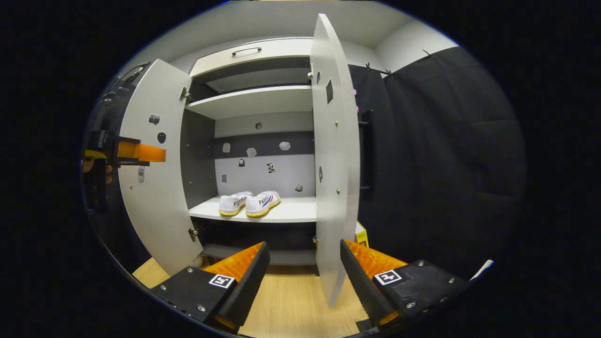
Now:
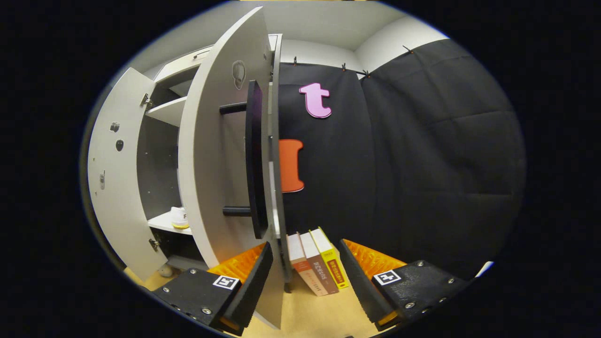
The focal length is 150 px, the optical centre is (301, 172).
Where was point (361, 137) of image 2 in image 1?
[387, 136]
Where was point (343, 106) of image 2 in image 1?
[370, 105]
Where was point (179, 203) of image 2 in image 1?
[217, 192]
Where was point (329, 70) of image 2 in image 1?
[355, 69]
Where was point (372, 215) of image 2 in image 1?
[393, 208]
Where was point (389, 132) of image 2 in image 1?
[411, 132]
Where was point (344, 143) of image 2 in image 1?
[372, 141]
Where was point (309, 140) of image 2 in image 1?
hidden
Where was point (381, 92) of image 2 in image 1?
[403, 93]
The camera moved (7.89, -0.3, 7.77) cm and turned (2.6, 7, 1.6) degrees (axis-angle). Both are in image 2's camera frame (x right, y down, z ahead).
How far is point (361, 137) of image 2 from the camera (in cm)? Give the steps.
Match in image 1: (387, 136)
Lens distortion: too large to triangulate
Depth by eye ≈ 83.1 cm
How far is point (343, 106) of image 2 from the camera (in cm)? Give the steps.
Match in image 1: (370, 105)
Lens distortion: too large to triangulate
Depth by eye ≈ 81.1 cm
